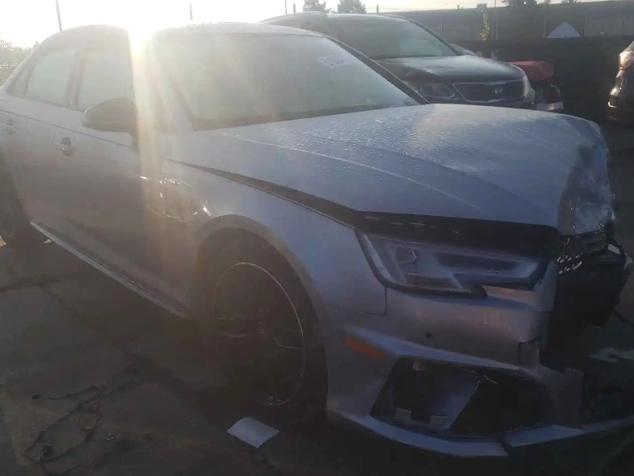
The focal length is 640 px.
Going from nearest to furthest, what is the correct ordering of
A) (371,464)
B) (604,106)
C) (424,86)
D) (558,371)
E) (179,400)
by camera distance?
(558,371), (371,464), (179,400), (424,86), (604,106)

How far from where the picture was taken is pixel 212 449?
7.98 feet

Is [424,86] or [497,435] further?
[424,86]

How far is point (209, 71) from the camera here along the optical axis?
3.10 m

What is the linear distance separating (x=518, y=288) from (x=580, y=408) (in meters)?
0.42

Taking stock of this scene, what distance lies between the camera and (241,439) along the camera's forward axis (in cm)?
248

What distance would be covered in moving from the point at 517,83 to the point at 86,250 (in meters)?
4.94

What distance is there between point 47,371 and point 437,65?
521 cm

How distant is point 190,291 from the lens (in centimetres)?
274

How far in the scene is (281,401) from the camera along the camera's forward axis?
2410mm

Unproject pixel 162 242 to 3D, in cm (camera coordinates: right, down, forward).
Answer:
(-68, 2, 285)

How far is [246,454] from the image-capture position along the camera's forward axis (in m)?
2.39

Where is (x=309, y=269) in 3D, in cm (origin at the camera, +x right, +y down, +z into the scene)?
(-3, 10, 208)

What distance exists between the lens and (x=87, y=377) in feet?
9.97

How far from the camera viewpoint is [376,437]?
1999 millimetres

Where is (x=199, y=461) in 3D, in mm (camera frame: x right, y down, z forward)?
(-435, 827, 2370)

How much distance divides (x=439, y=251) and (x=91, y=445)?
1.58 m

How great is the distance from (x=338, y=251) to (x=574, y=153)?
3.66 feet

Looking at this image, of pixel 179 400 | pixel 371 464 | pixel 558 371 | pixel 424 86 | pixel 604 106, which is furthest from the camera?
pixel 604 106

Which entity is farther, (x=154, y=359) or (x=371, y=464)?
(x=154, y=359)

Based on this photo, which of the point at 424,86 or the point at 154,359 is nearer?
the point at 154,359

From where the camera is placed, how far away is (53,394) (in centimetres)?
290

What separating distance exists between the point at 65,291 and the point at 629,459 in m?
3.33
